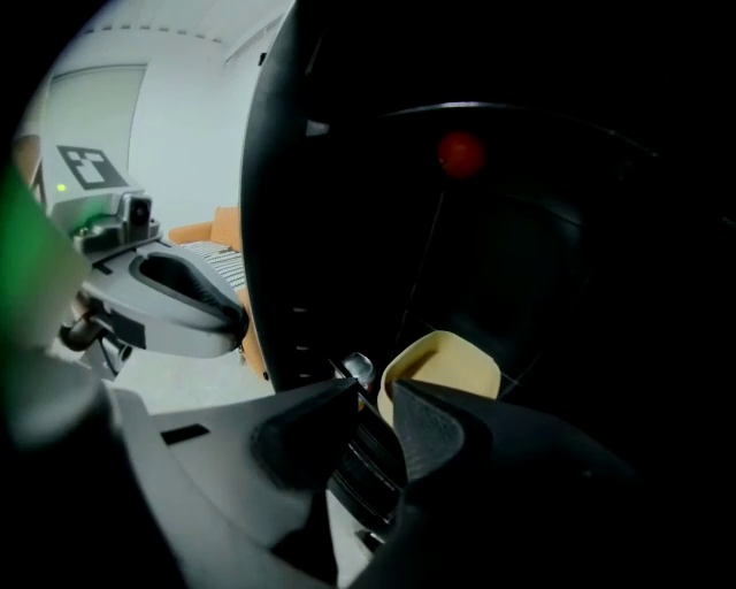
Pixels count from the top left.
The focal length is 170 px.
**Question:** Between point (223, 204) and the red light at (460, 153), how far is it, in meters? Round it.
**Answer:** Approximately 1.64 m.

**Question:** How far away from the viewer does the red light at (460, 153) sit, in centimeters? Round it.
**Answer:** Its depth is about 19 cm.

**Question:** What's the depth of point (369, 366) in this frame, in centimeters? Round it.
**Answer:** It's roughly 27 cm from the lens.

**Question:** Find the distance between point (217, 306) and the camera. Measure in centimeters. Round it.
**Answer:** I'd say 10 cm.

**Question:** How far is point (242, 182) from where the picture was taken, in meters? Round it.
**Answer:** I'd estimate 0.11 m.

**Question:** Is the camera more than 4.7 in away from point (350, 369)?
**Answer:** Yes.

